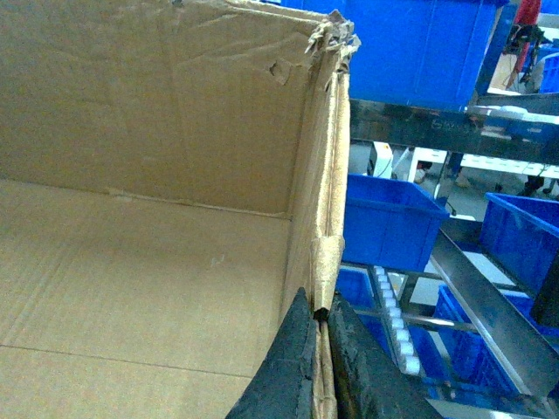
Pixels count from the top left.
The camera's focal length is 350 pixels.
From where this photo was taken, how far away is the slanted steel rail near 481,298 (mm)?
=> 804mm.
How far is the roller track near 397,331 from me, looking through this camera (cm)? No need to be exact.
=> 66cm.
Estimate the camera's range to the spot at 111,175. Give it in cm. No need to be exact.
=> 32cm.
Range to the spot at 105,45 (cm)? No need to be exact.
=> 22cm.
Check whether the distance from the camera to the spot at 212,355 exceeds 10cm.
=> Yes.
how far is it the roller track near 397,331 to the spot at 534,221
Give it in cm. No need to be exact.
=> 52cm.
